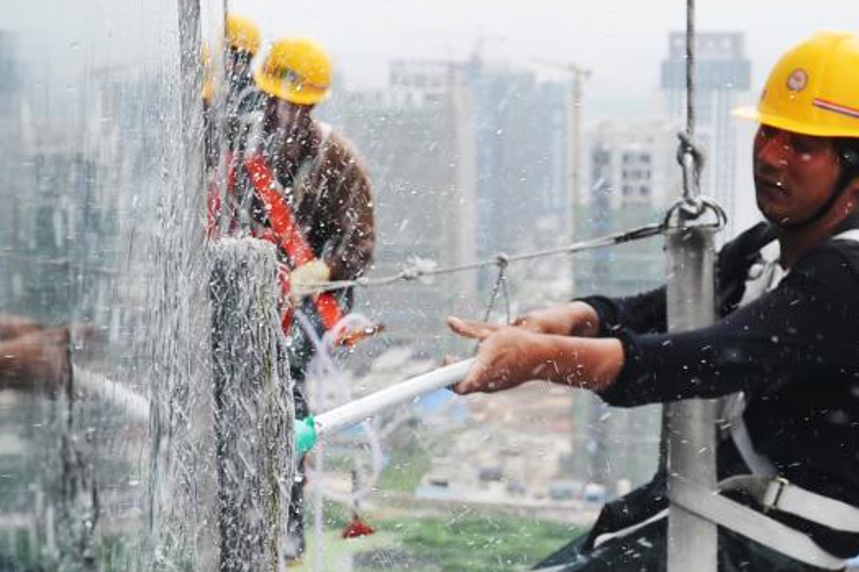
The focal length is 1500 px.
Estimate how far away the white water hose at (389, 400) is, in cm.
207.4
